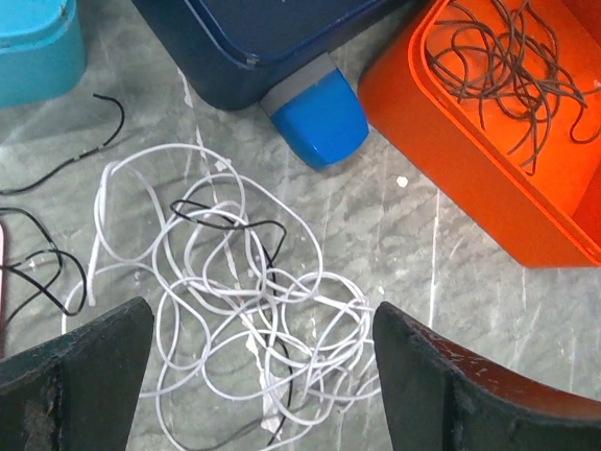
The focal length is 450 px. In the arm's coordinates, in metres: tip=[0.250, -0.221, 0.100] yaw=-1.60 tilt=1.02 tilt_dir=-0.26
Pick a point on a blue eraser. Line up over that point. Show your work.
Blue eraser: at (312, 109)
Where the gripper would land: (208, 301)
Gap right in the image ≈ 0.047 m
Gap up in the image ≈ 0.100 m
Image right, in the arm's axes = (cos(yaw), sin(yaw)) = (cos(-1.60), sin(-1.60)) = (-0.029, -1.000)
Image up, in the arm's axes = (-sin(yaw), cos(yaw)) = (1.000, -0.029)
Move = gap right × image right + gap up × image up = 0.047 × (-0.029, -1.000) + 0.100 × (1.000, -0.029) = (0.099, -0.050) m
Goal = tip + move = (0.250, -0.221) + (0.099, -0.050) = (0.349, -0.271) m
Distance to move = √(0.099² + (-0.050)²) = 0.111 m
Lined up before moving (within 0.02 m)? 0.111 ≥ 0.02, so no
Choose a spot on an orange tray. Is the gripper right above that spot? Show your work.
Orange tray: at (568, 234)
Where the gripper would land: (208, 301)
Gap right in the image ≈ 0.192 m
Gap up in the image ≈ 0.040 m
Image right, in the arm's axes = (cos(yaw), sin(yaw)) = (cos(-1.60), sin(-1.60)) = (-0.029, -1.000)
Image up, in the arm's axes = (-sin(yaw), cos(yaw)) = (1.000, -0.029)
Move = gap right × image right + gap up × image up = 0.192 × (-0.029, -1.000) + 0.040 × (1.000, -0.029) = (0.034, -0.193) m
Goal = tip + move = (0.250, -0.221) + (0.034, -0.193) = (0.284, -0.414) m
Distance to move = √(0.034² + (-0.193)²) = 0.196 m
Lined up (within 0.02 m)? 0.196 ≥ 0.02, so no
